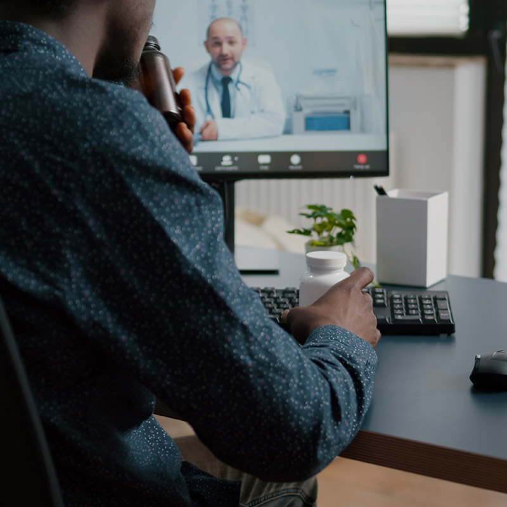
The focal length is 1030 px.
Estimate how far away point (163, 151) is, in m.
0.842
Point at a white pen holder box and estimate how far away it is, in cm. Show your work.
Location: (412, 237)
Edges: (409, 284), (413, 191)
Apparent span = sqrt((413 - 409)^2 + (284 - 191)^2) = 93 px
True span: about 12.2 cm
Distance = focal length * true span / apparent span = 1030 * 12.2 / 93 = 135.1 cm
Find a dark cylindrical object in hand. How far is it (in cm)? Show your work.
Location: (159, 82)
Edges: (147, 37), (173, 128)
Apparent span = sqrt((173 - 147)^2 + (128 - 37)^2) = 95 px
True span: about 11.9 cm
Distance = focal length * true span / apparent span = 1030 * 11.9 / 95 = 129.0 cm
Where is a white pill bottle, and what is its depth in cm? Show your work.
Location: (320, 274)
Edges: (299, 305), (338, 251)
Apparent span = sqrt((338 - 299)^2 + (305 - 251)^2) = 67 px
True span: about 7.1 cm
Distance = focal length * true span / apparent span = 1030 * 7.1 / 67 = 109.1 cm
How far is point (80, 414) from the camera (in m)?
0.863
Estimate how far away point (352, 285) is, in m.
1.050
